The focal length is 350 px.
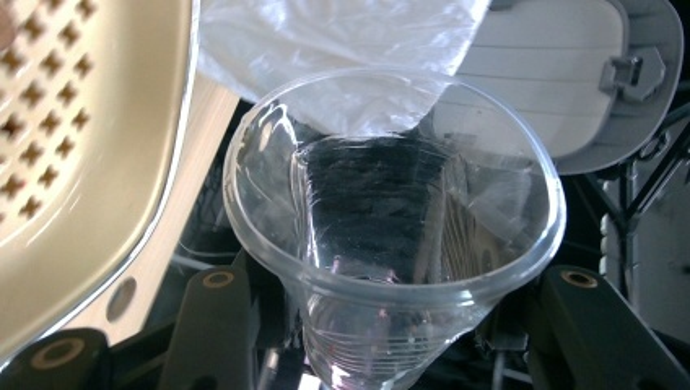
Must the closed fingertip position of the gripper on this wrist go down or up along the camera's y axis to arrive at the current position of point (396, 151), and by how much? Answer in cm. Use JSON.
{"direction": "up", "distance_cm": 2.5}

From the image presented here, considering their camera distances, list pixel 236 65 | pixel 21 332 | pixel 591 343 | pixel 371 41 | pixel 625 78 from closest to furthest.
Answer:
pixel 591 343 < pixel 21 332 < pixel 371 41 < pixel 236 65 < pixel 625 78

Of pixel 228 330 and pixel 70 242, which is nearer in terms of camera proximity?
pixel 228 330

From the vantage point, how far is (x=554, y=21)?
13.29 inches

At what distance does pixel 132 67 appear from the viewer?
0.424 ft

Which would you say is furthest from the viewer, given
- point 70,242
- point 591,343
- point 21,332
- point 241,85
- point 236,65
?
point 241,85

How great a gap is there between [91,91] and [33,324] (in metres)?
0.078

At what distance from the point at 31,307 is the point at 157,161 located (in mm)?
62

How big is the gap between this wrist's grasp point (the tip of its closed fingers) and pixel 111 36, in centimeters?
11.1

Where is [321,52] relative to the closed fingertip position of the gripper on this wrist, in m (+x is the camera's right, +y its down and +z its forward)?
(-0.022, -0.093, 0.096)

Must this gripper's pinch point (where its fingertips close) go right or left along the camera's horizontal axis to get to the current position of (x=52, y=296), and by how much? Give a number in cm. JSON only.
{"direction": "left", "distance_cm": 10.3}

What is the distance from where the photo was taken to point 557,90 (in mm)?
328

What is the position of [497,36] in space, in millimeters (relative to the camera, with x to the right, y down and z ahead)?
(156, -162, 356)

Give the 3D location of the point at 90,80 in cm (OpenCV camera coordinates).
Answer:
(-8.9, -4.0, 12.2)

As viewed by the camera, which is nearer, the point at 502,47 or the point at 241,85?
the point at 241,85

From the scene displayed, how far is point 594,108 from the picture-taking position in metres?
0.315

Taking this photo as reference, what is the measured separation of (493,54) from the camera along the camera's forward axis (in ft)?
1.163

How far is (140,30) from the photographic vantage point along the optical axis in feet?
0.410

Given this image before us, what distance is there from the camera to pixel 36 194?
0.377ft

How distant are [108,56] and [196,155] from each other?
0.362m

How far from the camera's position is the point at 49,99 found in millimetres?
109

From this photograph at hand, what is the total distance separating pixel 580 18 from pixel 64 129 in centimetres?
40.7

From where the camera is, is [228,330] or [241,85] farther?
[241,85]

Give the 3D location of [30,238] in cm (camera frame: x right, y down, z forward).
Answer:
(-10.6, 1.4, 11.8)

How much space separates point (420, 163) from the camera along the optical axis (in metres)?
0.137

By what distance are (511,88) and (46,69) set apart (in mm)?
354

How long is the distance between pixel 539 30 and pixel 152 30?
35.3 cm
